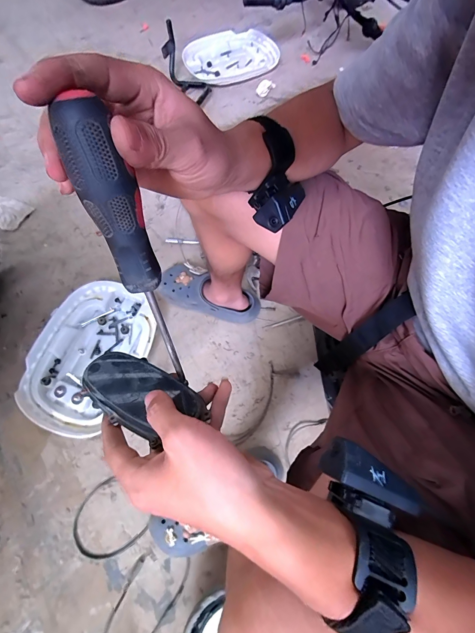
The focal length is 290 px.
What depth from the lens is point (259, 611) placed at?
0.201m

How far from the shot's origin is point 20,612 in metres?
0.545

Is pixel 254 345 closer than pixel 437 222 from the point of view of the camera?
No

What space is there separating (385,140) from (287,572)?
15.70 inches

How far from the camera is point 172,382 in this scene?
0.253 meters

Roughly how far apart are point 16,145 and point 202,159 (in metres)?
1.231

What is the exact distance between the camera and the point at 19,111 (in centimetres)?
111.7

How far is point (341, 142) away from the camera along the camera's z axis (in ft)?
1.114

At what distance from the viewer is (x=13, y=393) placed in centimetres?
67.1

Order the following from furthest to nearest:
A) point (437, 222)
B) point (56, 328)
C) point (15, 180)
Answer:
point (15, 180) → point (56, 328) → point (437, 222)

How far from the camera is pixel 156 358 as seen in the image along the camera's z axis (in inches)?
27.96

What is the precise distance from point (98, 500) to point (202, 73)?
142.9 cm

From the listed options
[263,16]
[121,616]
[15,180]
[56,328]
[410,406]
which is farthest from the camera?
[263,16]

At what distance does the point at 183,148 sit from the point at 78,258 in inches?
29.93

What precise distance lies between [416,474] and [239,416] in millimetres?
438

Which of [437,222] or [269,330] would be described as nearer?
[437,222]

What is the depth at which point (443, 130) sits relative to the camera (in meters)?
0.252

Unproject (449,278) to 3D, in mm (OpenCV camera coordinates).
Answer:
(195, -35, 265)

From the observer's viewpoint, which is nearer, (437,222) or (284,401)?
(437,222)

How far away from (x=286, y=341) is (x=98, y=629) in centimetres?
65.7

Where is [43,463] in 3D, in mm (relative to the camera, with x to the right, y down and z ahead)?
(-420, 318, 636)

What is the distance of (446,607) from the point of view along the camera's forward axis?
16.3cm

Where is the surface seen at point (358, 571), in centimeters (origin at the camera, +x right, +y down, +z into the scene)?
(6.8, 14.4, 16.5)
